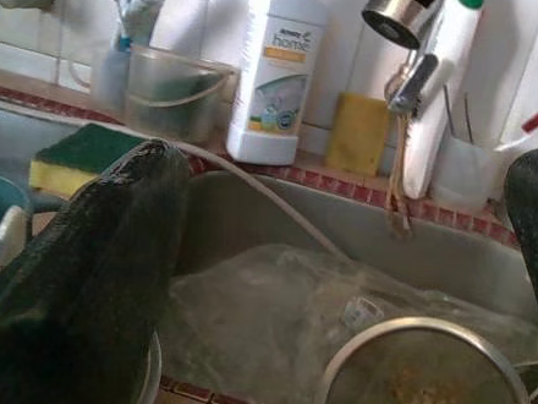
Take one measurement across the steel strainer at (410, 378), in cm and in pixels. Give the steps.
Real size ≈ 16.2 cm
Edges: (323, 378), (520, 378)
Size in pixels = 520 − 323 = 197 px
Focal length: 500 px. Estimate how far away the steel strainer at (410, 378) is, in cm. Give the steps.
Depth = focal length × real size ÷ size in pixels = 500 × 16.2 ÷ 197 = 41.1 cm
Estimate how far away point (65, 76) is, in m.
0.66
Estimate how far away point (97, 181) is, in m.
0.07
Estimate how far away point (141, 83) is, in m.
0.51
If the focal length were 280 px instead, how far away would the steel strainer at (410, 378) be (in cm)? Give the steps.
Depth = focal length × real size ÷ size in pixels = 280 × 16.2 ÷ 197 = 23.0 cm
